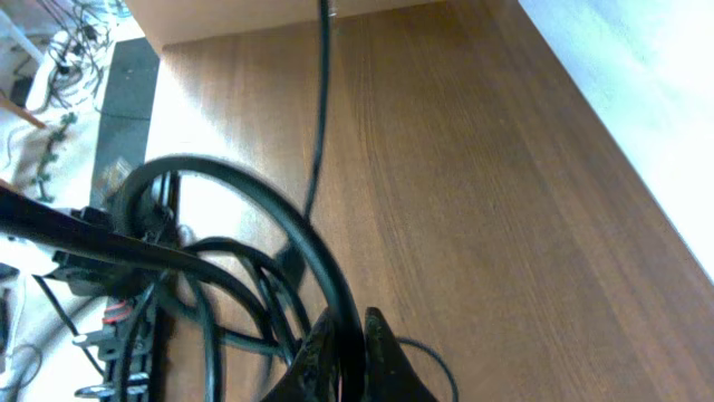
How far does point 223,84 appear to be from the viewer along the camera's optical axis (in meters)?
0.723

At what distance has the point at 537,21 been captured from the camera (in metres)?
0.762

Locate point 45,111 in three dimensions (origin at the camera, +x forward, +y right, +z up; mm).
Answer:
(1853, -1596, 456)

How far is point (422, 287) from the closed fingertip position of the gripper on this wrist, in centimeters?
42.5

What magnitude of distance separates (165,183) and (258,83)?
10.68 inches

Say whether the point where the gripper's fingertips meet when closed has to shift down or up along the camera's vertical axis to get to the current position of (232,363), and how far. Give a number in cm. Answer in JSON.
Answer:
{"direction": "down", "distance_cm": 17.6}

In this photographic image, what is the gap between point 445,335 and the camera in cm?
46.7

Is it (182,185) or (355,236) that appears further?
(182,185)

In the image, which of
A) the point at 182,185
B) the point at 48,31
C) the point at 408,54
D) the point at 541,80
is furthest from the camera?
the point at 48,31

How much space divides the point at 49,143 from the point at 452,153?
79.14 inches

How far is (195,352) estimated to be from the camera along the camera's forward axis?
0.472 m

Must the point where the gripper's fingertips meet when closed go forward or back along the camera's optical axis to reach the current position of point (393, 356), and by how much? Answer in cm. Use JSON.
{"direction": "back", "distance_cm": 2.8}

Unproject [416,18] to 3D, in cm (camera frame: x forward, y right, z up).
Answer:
(80.1, 13.9, 40.2)

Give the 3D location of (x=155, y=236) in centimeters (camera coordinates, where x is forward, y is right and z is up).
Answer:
(52.9, -29.1, -5.4)

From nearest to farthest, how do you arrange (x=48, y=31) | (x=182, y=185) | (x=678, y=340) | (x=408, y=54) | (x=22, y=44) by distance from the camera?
(x=678, y=340) < (x=182, y=185) < (x=408, y=54) < (x=22, y=44) < (x=48, y=31)

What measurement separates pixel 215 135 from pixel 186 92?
141mm

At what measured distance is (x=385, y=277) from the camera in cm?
50.9

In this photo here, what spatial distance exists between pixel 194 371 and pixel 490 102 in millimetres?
640

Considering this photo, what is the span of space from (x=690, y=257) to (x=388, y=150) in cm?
45.8

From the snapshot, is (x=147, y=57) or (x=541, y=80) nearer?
(x=541, y=80)

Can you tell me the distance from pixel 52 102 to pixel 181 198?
1899mm

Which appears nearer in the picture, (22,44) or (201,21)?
(201,21)

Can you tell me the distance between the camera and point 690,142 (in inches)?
19.09

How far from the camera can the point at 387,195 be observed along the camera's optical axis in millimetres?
576

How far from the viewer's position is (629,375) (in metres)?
0.434

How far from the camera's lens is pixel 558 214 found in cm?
54.5

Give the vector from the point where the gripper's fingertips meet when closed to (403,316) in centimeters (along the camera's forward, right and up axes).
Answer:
(38.7, 6.6, -12.1)
